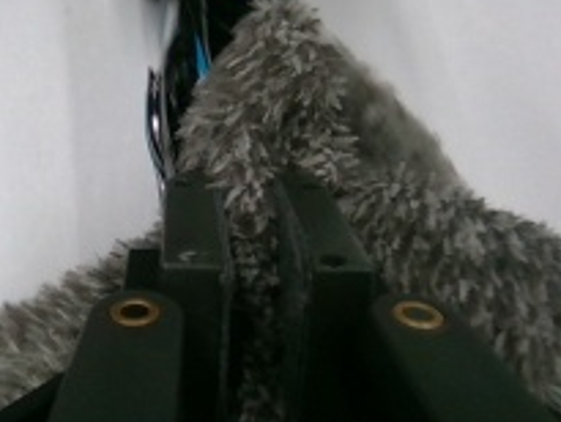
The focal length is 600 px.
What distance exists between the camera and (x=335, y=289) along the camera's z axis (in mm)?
74

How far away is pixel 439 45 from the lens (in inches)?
8.76

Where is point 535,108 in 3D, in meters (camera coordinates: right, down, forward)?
(0.086, -0.036, 0.220)

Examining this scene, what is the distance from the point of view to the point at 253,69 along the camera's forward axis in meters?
0.102

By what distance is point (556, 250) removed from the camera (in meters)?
0.095

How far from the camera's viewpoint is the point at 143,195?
18.6 cm

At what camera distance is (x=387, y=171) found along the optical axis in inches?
4.09

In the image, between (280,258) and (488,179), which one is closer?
(280,258)

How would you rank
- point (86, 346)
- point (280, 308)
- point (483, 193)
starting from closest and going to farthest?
point (86, 346) < point (280, 308) < point (483, 193)

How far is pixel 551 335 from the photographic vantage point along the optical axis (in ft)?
0.305

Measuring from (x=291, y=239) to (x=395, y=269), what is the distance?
2.2 centimetres

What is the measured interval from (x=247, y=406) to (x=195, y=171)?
3.6cm

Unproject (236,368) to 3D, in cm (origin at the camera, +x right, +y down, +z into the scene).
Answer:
(-0.7, 2.3, 8.7)

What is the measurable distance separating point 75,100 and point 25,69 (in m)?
0.021

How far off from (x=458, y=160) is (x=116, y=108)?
0.115 m

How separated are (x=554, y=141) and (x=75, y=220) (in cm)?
16.2

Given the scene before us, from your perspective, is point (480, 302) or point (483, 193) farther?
point (483, 193)

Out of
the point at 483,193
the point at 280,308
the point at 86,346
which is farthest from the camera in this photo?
the point at 483,193

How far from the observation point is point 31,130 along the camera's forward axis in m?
0.186

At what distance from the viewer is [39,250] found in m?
0.175

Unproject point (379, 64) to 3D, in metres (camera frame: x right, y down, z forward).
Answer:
(0.034, -0.052, 0.216)

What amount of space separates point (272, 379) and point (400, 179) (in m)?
0.039

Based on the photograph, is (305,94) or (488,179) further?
(488,179)
